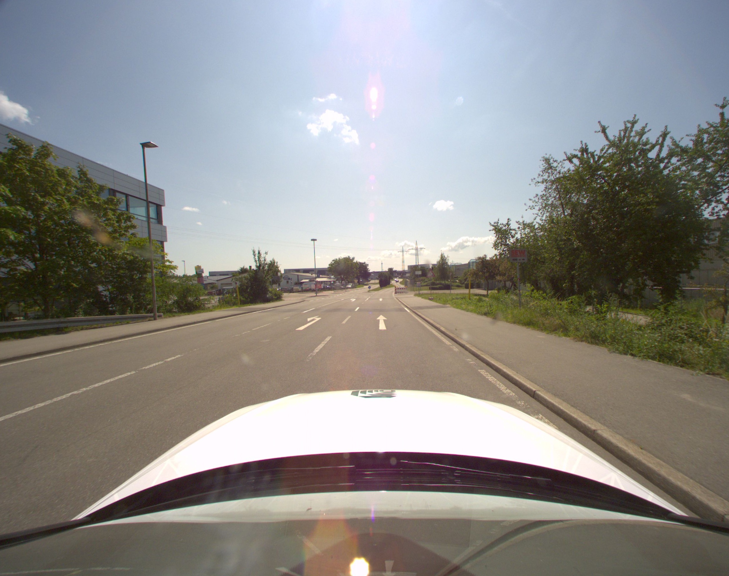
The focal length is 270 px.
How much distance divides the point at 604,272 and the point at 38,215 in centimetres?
1990

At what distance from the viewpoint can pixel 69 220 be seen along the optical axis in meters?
10.4

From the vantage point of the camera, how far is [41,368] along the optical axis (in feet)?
18.5

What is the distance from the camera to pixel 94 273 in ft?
39.7

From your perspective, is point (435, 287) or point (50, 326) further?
point (435, 287)

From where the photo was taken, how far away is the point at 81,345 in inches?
299

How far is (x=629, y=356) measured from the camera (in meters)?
4.92

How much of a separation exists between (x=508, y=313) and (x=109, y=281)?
57.5ft

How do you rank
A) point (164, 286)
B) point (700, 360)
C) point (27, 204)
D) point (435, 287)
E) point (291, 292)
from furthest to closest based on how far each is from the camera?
1. point (291, 292)
2. point (435, 287)
3. point (164, 286)
4. point (27, 204)
5. point (700, 360)

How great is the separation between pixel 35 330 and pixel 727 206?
2303cm

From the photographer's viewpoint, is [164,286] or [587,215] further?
[164,286]

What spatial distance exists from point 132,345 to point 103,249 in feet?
23.5

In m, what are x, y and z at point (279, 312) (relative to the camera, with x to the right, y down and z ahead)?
(-5.88, 1.66, 17.84)

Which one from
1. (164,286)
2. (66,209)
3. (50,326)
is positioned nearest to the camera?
(50,326)

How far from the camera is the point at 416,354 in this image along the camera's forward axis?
609 centimetres

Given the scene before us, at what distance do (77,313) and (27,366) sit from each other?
21.3 feet

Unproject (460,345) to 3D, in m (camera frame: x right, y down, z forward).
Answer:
(2.34, 1.49, 7.00)

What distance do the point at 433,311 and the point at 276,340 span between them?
9431 mm

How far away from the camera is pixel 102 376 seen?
4.95 meters

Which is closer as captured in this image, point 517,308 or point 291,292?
point 517,308

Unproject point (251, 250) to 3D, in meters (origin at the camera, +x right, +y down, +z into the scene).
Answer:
(-11.67, -3.49, 26.89)

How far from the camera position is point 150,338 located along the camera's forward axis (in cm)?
898

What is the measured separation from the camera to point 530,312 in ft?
29.8
